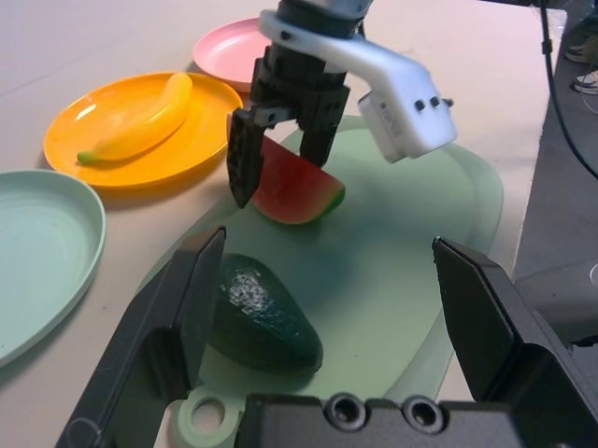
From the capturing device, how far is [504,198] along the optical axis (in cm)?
32.8

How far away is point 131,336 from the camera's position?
78mm

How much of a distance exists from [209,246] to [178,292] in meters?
0.023

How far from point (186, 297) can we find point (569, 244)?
1403 mm

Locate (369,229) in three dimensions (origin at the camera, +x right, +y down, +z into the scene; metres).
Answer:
(0.059, 0.003, 0.309)

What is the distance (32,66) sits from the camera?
501 mm

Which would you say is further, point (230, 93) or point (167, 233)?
point (230, 93)

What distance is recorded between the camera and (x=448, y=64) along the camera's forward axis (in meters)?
0.489

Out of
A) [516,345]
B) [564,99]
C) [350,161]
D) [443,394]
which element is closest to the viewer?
[516,345]

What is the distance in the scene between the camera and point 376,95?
0.204 metres

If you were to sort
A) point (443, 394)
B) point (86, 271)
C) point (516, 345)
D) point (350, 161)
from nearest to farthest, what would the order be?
point (516, 345) → point (443, 394) → point (86, 271) → point (350, 161)

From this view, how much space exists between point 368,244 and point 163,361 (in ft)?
0.761

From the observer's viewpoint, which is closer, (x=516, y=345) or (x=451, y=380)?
(x=516, y=345)

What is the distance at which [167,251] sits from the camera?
30.5 centimetres

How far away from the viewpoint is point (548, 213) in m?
1.257

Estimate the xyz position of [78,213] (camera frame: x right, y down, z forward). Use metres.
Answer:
(-0.191, -0.010, 0.320)

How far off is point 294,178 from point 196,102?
0.238 m

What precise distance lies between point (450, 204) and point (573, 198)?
4.211 feet

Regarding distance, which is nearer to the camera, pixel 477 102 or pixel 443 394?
pixel 443 394

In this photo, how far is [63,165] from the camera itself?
359 millimetres

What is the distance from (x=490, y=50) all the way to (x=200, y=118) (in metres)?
0.408

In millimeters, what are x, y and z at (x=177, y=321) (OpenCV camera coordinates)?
(-27, 21, 82)

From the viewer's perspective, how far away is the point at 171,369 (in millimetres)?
86
